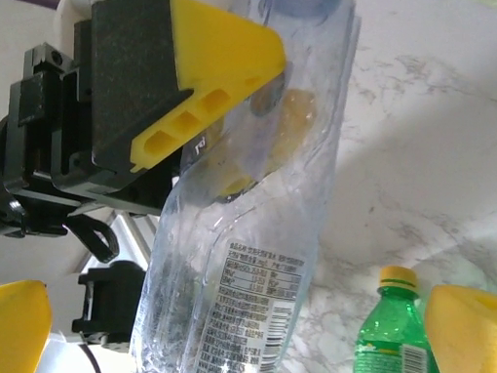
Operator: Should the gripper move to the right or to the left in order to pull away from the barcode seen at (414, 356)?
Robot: left
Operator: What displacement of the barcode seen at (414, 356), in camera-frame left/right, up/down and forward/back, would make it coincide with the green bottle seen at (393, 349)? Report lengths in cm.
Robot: 1.4 left, 0.4 up, 0.4 forward
